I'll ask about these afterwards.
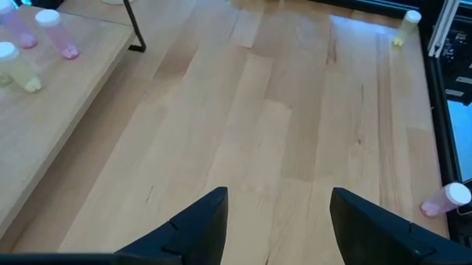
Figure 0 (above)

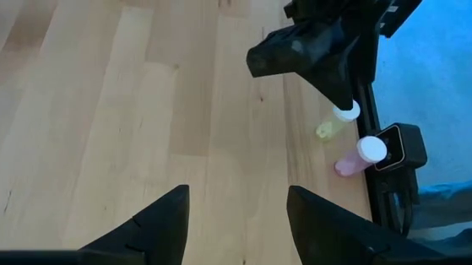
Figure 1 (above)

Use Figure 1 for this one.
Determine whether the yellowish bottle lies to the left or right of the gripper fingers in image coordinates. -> right
